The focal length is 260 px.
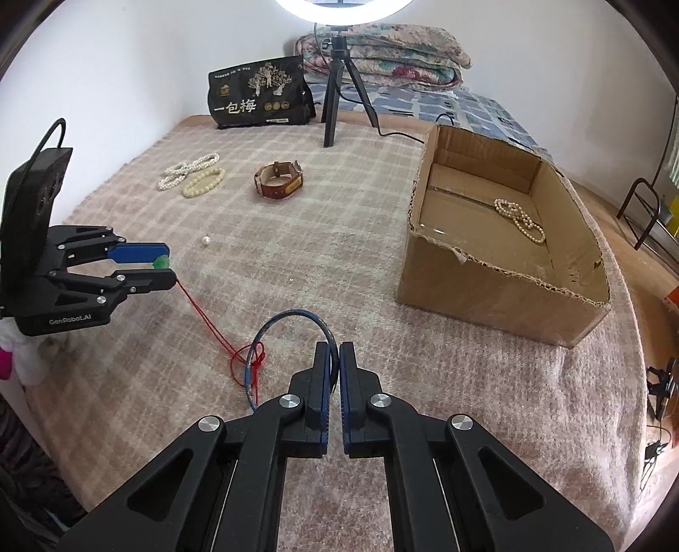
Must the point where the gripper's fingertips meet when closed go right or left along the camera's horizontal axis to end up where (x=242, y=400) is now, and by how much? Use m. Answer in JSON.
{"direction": "left", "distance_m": 0.058}

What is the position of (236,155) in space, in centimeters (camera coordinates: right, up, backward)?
(-15.8, 20.5, -36.7)

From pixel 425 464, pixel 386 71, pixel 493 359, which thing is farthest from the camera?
pixel 386 71

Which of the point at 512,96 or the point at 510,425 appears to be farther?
the point at 512,96

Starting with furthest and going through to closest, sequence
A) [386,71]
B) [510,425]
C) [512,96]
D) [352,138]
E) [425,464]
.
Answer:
[512,96], [386,71], [352,138], [510,425], [425,464]

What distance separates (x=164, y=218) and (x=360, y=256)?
9.69 inches

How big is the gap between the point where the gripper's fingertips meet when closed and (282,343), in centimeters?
5.4

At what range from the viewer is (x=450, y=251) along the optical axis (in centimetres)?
12.7

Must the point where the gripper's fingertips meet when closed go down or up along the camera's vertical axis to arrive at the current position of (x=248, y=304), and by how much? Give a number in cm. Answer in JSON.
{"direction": "up", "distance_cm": 2.0}

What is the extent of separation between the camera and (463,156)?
295mm

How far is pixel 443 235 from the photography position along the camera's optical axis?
0.737ft

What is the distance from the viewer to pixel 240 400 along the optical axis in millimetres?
145

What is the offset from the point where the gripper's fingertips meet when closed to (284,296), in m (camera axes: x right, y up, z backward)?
(-0.037, 0.026, -0.063)

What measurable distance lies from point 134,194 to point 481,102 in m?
1.377

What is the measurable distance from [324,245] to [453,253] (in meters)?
0.121

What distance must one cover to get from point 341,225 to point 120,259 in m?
0.207

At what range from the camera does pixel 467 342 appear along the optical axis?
6.41 inches

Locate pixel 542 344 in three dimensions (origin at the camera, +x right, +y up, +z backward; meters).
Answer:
(0.165, -0.049, -0.154)

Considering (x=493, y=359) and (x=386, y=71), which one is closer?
(x=493, y=359)

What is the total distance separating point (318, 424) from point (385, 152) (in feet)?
1.227

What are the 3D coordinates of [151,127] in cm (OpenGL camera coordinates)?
(-47.2, 40.0, -46.3)

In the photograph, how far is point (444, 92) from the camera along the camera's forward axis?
82.2 centimetres

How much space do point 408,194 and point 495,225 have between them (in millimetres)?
104

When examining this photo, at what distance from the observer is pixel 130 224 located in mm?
269

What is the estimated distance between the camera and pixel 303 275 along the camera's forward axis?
205 millimetres

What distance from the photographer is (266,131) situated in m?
0.434

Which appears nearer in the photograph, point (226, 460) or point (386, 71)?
point (226, 460)
